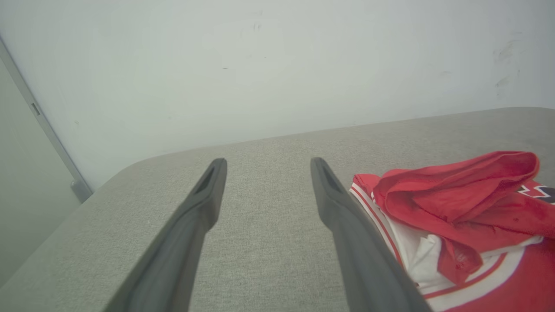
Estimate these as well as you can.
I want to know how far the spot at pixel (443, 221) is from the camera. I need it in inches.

7.5 in

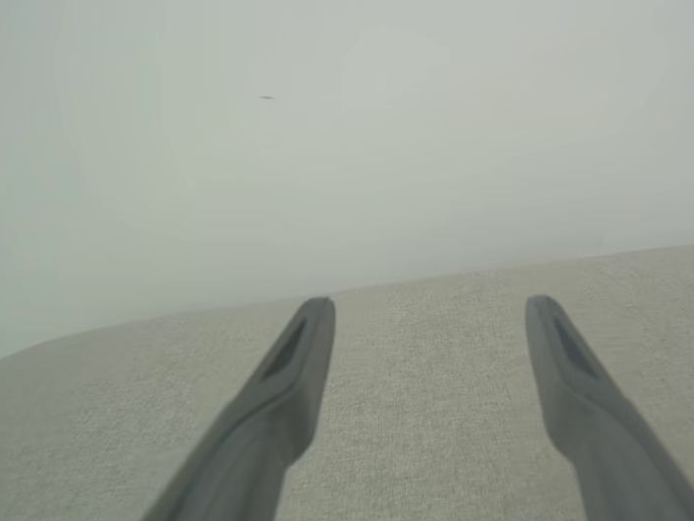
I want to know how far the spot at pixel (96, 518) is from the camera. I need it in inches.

10.7 in

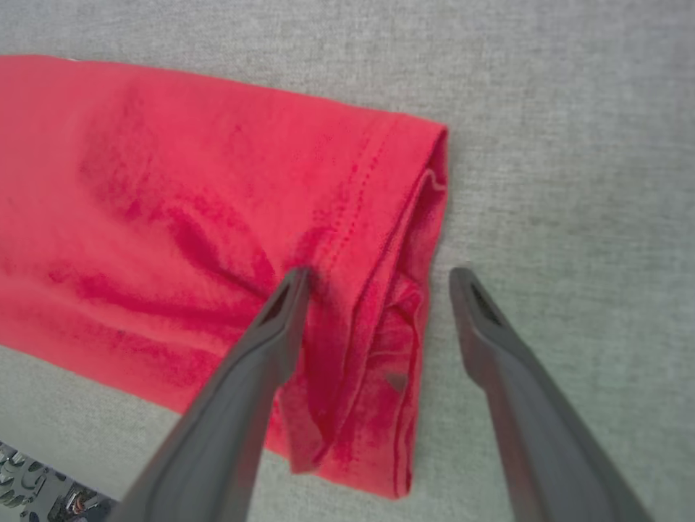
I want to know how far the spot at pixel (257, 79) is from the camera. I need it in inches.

5.0 in

